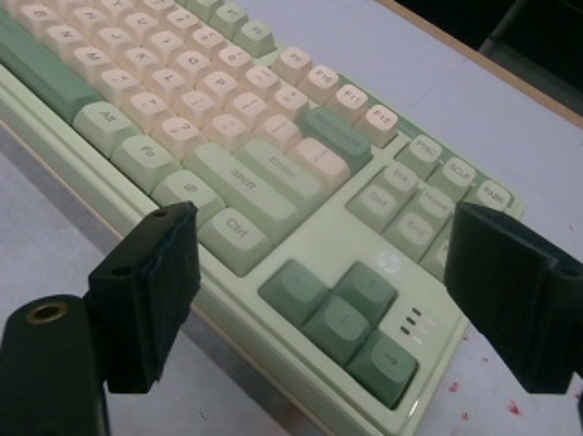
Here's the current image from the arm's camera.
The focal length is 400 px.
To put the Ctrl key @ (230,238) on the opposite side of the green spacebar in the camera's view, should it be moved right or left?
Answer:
left
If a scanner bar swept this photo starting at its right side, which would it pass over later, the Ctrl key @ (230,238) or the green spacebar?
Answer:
the green spacebar
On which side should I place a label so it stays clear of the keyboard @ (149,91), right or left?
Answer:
right
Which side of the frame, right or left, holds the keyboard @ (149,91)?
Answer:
left
